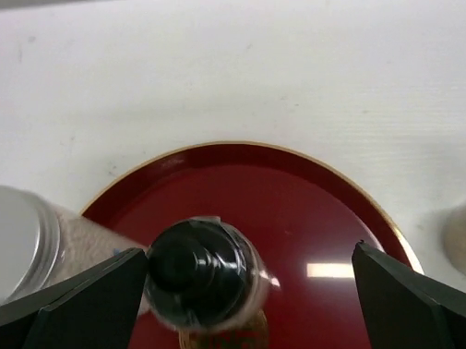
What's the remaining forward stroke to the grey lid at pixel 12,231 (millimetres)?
About 14 millimetres, forward only.
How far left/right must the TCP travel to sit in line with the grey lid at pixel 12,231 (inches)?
Roughly 4.1 inches to the left.
